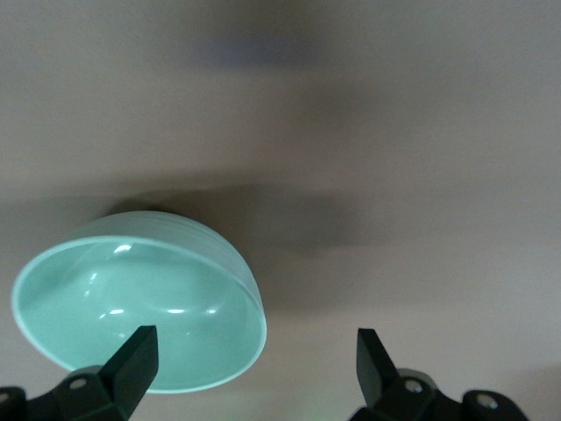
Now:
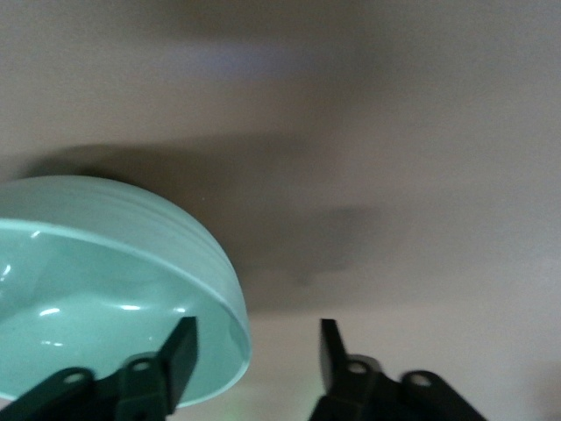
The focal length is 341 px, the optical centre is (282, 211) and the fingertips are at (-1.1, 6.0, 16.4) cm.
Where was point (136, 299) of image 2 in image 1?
[177, 303]
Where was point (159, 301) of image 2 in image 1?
[196, 305]
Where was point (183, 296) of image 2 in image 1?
[214, 300]
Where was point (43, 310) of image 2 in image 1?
[114, 310]
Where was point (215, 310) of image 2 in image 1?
[237, 299]
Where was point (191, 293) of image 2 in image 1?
[220, 297]
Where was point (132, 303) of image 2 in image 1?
[174, 306]
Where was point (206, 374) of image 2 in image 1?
[225, 357]
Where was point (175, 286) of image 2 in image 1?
[208, 292]
